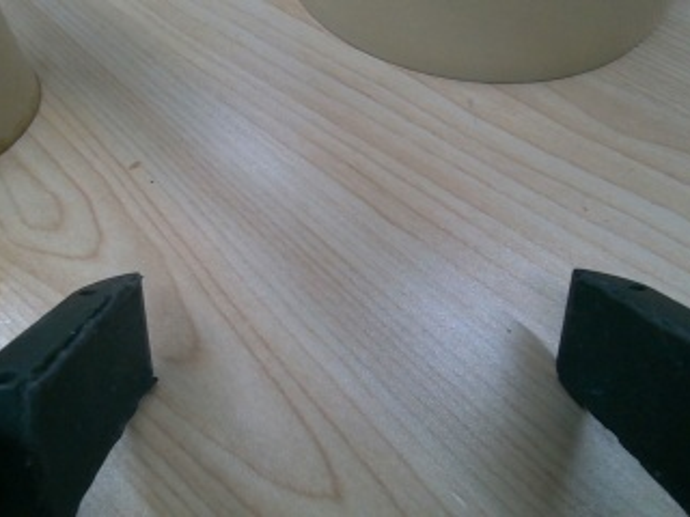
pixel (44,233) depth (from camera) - 0.11 m
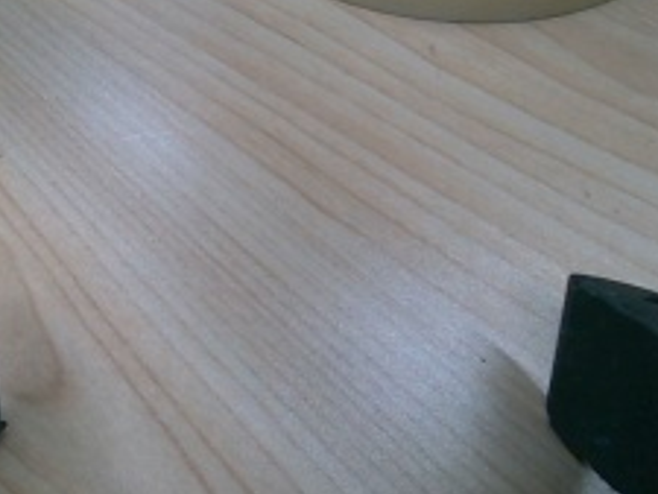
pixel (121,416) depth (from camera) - 0.09 m
